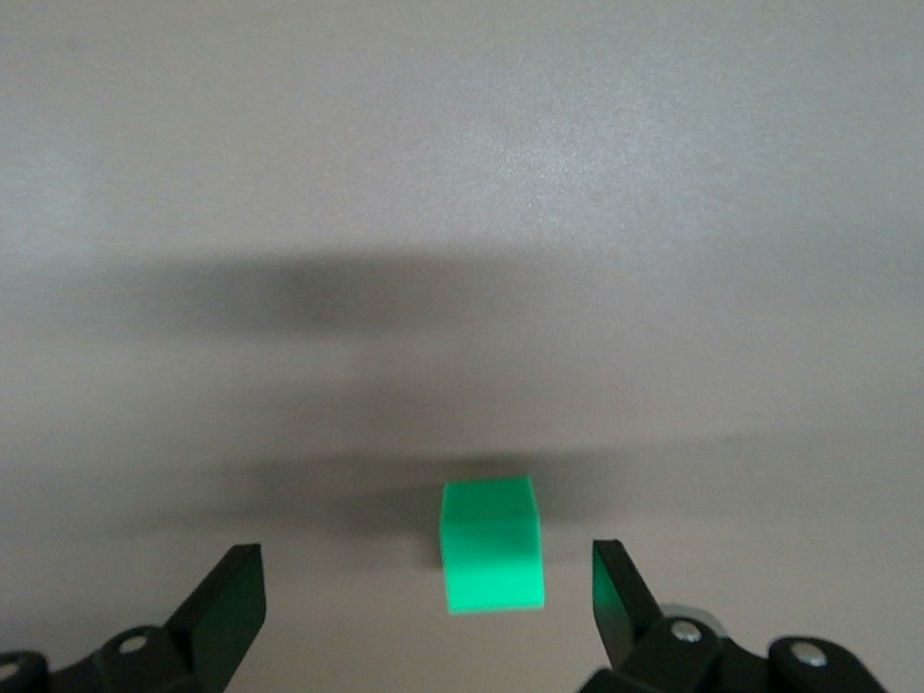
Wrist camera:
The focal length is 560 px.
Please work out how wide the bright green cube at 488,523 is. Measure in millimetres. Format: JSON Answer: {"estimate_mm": 35}
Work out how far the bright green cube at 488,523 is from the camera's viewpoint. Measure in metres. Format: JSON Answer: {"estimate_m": 0.198}
